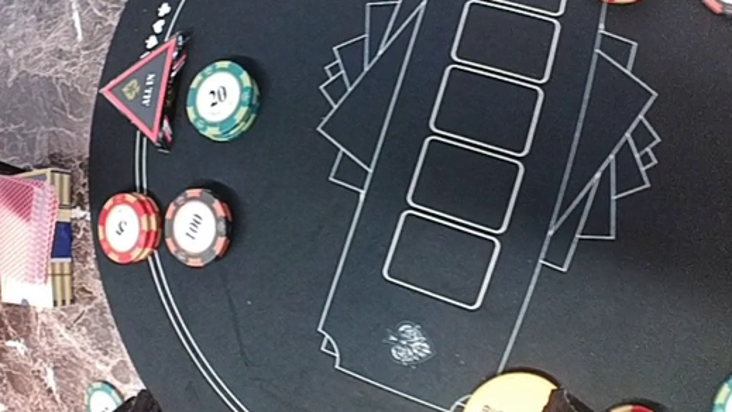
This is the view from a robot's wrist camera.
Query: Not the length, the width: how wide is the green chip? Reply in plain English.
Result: A grasp on the green chip requires a jaw opening of about 0.040 m.
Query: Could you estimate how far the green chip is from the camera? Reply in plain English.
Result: The green chip sits 0.242 m from the camera.
